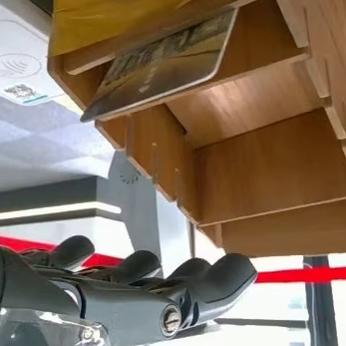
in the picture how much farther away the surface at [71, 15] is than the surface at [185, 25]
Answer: about 0.026 m
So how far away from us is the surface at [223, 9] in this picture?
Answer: about 0.140 m
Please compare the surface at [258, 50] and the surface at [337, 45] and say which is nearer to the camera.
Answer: the surface at [258, 50]
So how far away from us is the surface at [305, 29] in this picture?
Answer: about 0.150 m
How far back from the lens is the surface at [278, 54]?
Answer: about 0.154 m
